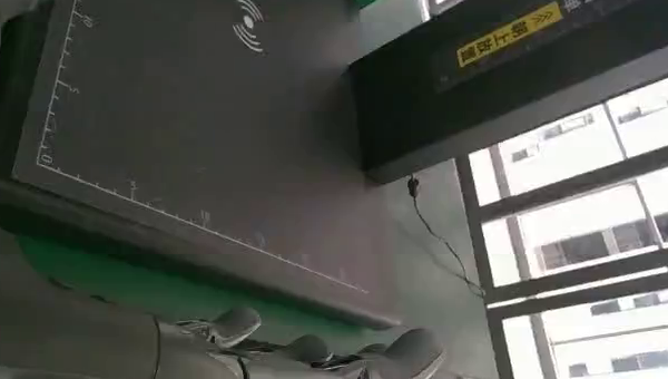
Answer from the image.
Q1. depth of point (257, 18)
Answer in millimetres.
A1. 433

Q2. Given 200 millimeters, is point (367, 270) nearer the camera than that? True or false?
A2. false

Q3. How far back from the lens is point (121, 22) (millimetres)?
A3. 285

